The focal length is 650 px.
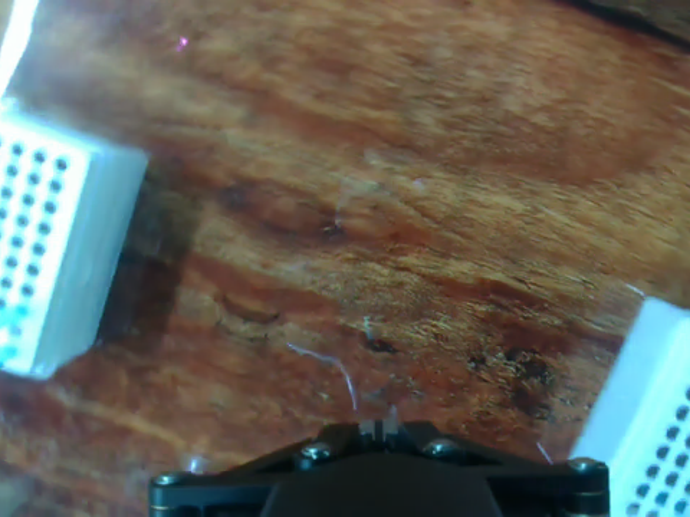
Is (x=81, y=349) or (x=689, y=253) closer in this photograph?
(x=689, y=253)

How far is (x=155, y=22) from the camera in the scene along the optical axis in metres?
0.352

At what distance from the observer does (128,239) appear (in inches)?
14.55

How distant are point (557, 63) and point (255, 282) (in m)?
0.202

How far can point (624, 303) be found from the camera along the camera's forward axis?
1.156 ft

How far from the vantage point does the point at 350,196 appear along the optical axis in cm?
35.7

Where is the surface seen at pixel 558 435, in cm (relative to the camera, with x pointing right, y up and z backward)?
(12.2, -10.2, -36.6)

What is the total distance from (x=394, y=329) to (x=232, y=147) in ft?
0.442

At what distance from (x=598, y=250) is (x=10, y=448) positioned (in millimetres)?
355

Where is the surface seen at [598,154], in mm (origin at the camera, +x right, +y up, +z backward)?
(137, 56, -343)

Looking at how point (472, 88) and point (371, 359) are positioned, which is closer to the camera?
point (472, 88)

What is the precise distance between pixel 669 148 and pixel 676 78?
0.037m

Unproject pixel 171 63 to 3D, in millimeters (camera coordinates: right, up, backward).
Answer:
(-92, 104, -355)

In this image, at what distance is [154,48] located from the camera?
13.95 inches

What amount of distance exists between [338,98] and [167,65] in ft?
0.304

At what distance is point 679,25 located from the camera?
0.330 meters

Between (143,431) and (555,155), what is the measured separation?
280mm

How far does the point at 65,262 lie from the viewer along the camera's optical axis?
0.315 m

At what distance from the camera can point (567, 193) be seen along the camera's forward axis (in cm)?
34.7

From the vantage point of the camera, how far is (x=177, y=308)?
1.225 feet
